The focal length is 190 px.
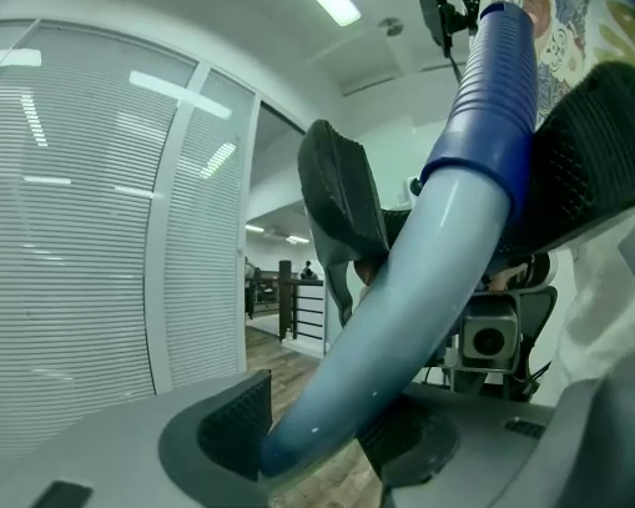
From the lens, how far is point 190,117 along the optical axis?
2.770 ft

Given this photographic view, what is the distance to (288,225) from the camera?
4.43m

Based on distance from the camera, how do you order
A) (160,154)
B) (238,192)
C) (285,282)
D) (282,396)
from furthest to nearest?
(285,282) > (282,396) > (238,192) > (160,154)

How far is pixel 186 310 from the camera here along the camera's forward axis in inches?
30.97

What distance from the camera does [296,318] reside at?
2796mm

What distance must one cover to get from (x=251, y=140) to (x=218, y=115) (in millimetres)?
276

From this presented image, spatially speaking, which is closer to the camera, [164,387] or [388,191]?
[164,387]

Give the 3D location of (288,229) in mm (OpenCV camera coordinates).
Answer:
(-678, -604, 4467)

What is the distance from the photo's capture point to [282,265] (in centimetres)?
304.1

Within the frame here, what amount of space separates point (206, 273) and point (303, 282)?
1833 millimetres

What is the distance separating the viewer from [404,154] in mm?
1510

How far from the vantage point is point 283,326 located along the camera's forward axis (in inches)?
111.12

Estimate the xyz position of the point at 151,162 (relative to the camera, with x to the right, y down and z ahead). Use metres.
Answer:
(-0.795, -0.476, 0.697)

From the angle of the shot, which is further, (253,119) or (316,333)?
(316,333)

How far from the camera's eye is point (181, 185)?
82.3cm

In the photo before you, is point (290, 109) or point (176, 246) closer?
point (176, 246)

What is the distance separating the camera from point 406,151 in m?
1.50

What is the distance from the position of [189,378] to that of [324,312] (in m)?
1.32

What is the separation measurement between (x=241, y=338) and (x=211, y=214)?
0.76 metres

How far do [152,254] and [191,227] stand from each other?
0.779ft

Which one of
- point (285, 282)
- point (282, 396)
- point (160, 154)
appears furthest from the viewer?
point (285, 282)

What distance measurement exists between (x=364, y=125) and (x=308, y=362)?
278.6 centimetres

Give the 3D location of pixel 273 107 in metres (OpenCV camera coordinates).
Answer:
(-0.341, -1.236, 1.376)
